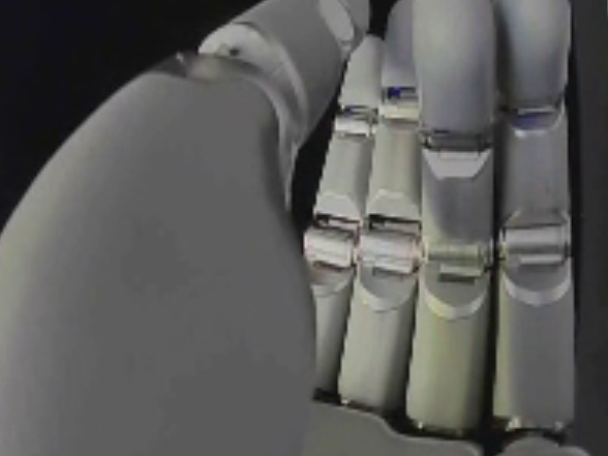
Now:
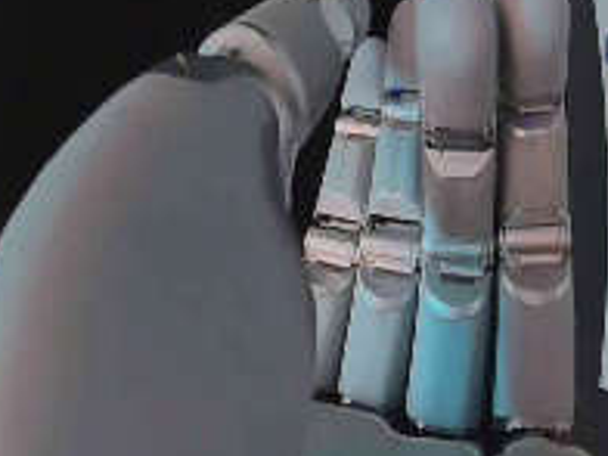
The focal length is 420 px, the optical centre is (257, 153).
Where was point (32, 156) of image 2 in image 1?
[43, 131]
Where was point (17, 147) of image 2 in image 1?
[27, 123]
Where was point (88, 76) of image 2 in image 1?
[96, 46]
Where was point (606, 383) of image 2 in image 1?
out of view
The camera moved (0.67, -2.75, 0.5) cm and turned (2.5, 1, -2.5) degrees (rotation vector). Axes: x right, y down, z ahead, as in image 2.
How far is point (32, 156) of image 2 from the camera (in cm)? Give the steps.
Same point in image 1: (43, 131)
Lens distortion: too large to triangulate
Depth ≈ 79.2 cm
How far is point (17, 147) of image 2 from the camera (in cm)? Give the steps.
Same point in image 1: (27, 123)
Lens distortion: too large to triangulate
Depth ≈ 80.7 cm
